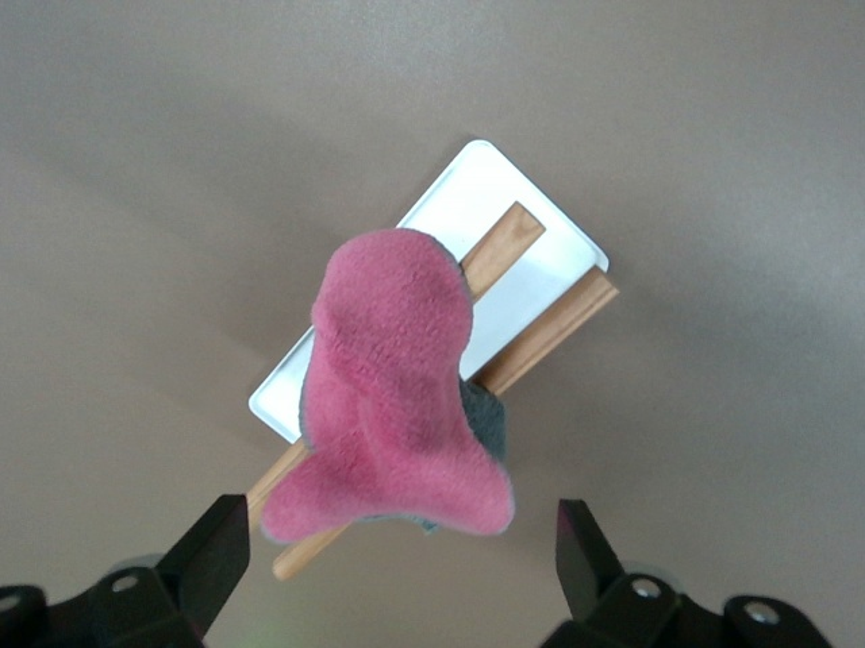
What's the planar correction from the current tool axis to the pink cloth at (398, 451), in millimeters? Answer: left 2, up 22
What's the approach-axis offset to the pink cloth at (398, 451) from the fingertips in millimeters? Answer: 9
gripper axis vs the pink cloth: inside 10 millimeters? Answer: No.
